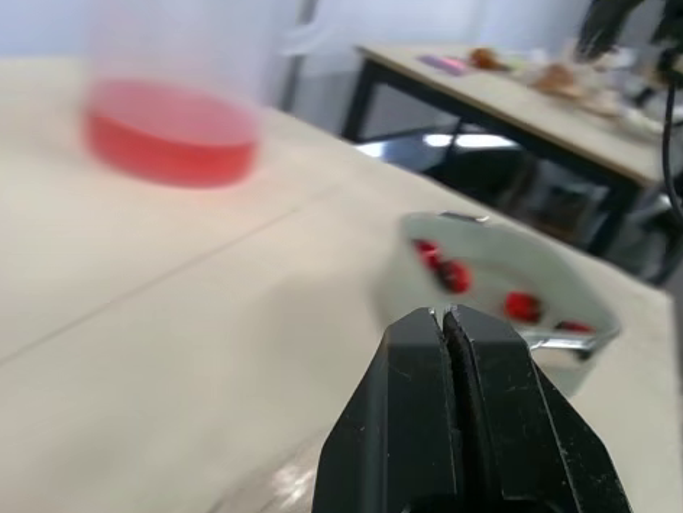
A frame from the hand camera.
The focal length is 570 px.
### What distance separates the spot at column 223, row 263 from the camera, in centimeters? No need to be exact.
The depth is 46 cm.

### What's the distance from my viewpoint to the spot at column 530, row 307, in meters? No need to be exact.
I'd say 0.45 m.

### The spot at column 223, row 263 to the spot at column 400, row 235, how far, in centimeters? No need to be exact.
About 14 cm apart.

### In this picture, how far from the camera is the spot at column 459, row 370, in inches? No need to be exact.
3 in or so.

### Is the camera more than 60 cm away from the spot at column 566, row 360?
Nope.

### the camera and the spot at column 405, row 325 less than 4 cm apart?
Nope.

